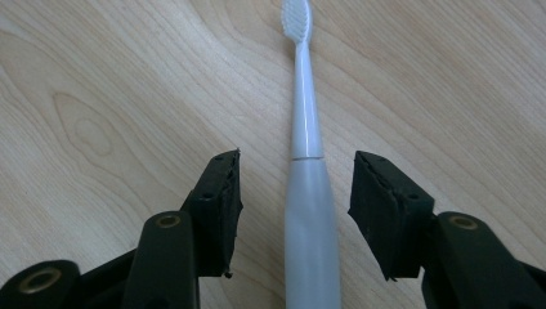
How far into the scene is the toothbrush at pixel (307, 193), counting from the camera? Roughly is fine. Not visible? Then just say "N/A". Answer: approximately 12 cm
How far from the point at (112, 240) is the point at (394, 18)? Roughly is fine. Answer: approximately 19 cm
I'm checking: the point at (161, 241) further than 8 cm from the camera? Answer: no
